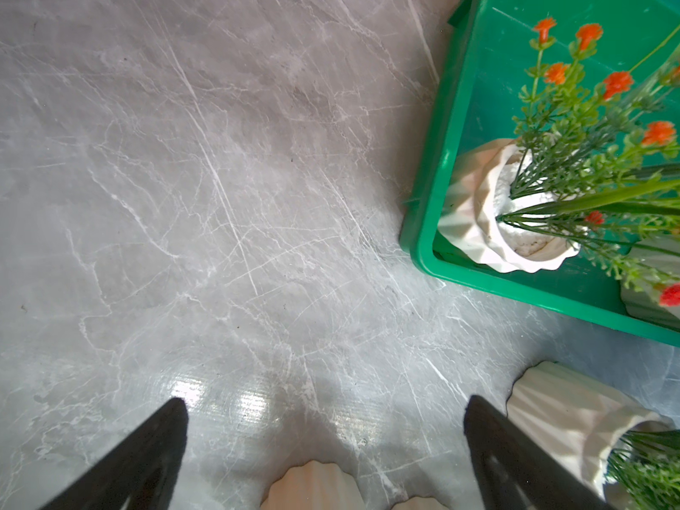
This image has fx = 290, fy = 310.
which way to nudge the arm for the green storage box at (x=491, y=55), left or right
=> Right.
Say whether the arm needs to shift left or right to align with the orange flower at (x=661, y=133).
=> Right.
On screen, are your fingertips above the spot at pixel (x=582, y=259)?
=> No.
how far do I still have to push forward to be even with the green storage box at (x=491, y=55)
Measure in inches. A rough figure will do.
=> 10 inches.
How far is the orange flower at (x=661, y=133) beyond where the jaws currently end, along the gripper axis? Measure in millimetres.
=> 54 millimetres.
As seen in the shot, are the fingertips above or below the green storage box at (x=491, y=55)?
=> Below.
